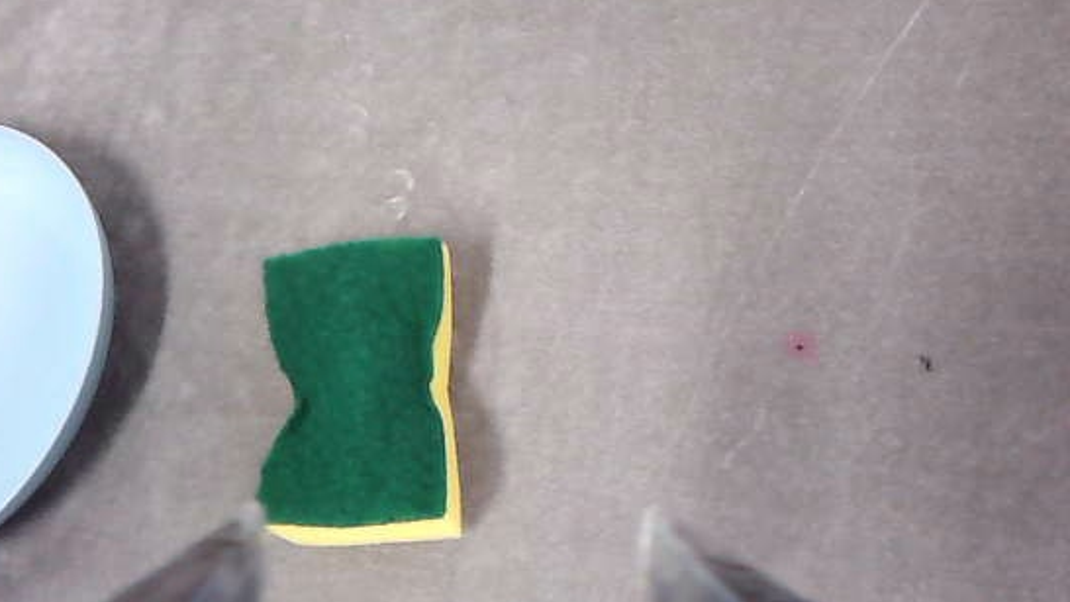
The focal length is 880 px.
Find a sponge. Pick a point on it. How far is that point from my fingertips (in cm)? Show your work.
Where the fingertips would meet: pixel (457, 535), depth: about 13.4 cm
Sponge: pixel (361, 469), depth: about 28.5 cm
Forward = object depth - fingertip depth = 28.5 - 13.4 = 15.1 cm
Right of the fingertips: about -3.1 cm
Down from the fingertips: about 0.8 cm
Total distance = sqrt(forward^2 + right^2 + down^2) = sqrt(15.1^2 + (-3.1)^2 + 0.8^2) = 15.4 cm
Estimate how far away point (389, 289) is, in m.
0.303
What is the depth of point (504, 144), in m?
0.345
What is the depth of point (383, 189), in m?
0.354
